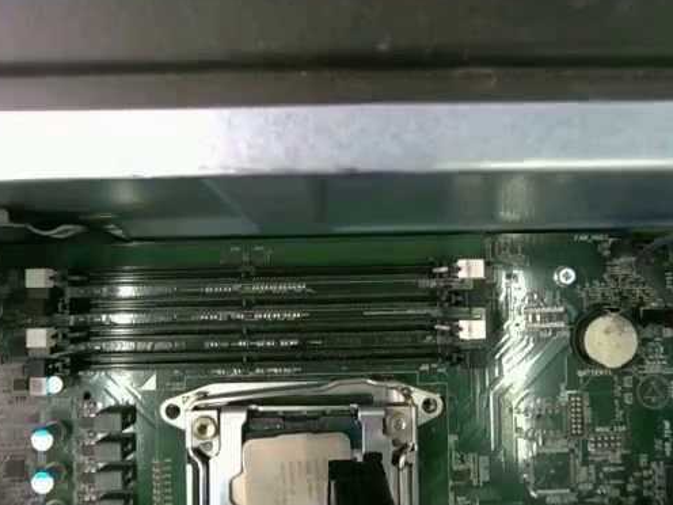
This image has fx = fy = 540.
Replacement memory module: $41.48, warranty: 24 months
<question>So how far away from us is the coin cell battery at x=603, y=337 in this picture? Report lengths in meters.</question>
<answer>Roughly 0.195 m.</answer>
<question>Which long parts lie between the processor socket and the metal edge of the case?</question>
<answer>The memory slots</answer>
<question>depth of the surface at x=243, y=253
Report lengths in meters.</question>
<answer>0.197 m, roughly.</answer>
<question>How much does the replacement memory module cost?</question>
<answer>The replacement memory module costs $41.48.</answer>
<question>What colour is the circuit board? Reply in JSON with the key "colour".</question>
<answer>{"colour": "green"}</answer>
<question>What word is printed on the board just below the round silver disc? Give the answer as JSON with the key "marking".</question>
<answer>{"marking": "BATTERY"}</answer>
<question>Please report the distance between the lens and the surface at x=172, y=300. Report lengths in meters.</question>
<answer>Depth: 0.195 m.</answer>
